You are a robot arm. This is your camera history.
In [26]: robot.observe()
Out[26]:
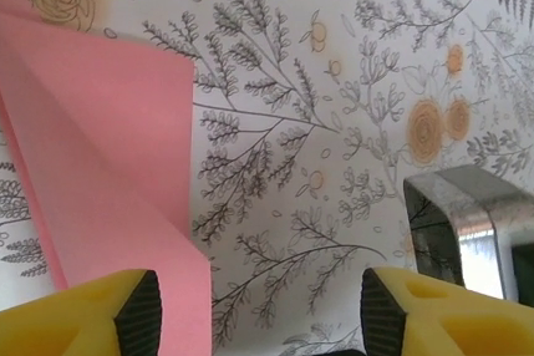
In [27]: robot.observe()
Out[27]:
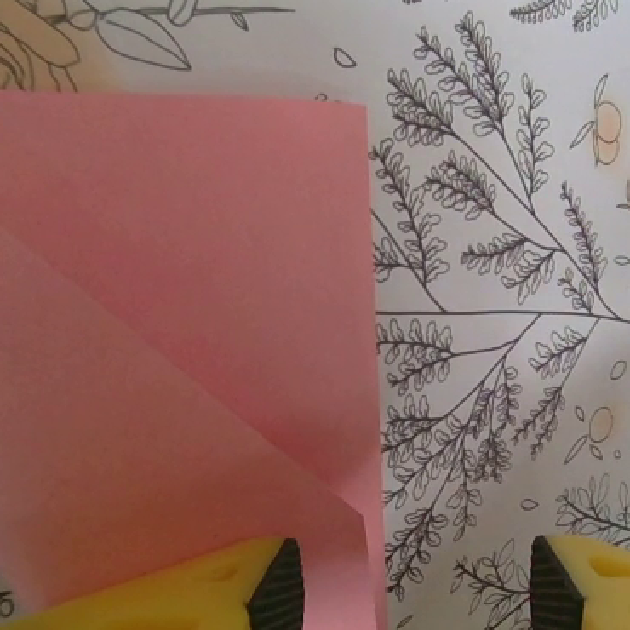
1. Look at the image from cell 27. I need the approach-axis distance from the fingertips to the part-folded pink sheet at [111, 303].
0.7 centimeters
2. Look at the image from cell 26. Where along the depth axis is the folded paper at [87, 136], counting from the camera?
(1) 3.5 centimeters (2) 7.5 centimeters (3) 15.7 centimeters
3
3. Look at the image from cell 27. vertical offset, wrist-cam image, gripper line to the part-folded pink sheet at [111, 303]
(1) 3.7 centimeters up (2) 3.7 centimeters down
1
